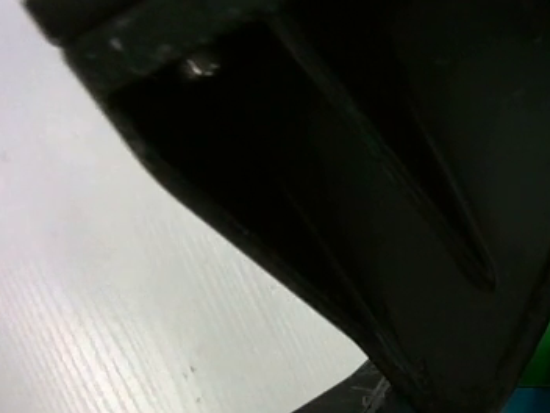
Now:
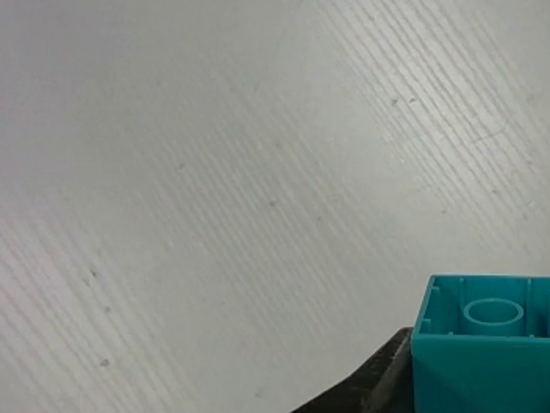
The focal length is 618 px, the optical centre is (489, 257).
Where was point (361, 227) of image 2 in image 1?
hidden
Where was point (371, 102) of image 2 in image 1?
hidden
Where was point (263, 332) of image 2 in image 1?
out of view
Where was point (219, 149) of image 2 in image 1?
hidden
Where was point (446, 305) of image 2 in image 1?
moved
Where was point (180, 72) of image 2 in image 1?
hidden
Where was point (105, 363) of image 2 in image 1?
out of view
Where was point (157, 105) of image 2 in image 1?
hidden
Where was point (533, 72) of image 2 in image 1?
out of view
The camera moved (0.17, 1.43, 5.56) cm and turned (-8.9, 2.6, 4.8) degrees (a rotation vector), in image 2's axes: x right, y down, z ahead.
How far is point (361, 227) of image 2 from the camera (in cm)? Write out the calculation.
Same point in image 1: hidden, so can't triangulate
Estimated depth ~ 25.8 cm
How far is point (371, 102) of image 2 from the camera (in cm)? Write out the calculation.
Same point in image 1: hidden, so can't triangulate
Estimated depth ~ 26.5 cm
